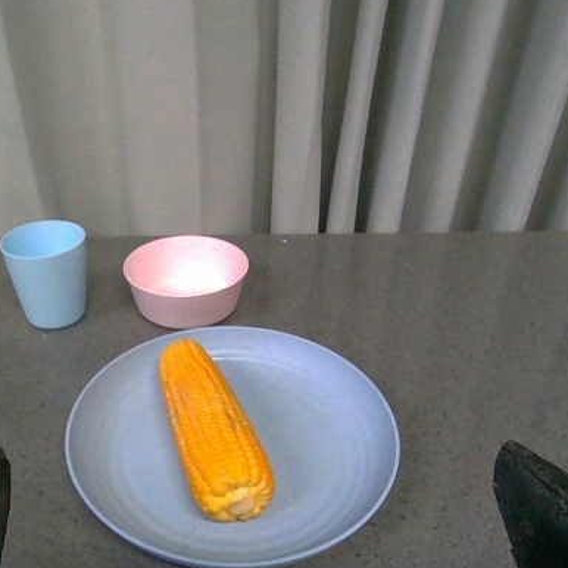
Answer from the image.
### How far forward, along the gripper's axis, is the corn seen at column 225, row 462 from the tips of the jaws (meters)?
Estimated 0.187 meters.

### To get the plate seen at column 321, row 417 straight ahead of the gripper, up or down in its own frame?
Move the gripper down.

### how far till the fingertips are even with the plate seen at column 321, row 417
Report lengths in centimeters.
Roughly 27.2 centimeters.

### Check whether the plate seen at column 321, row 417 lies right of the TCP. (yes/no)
Yes

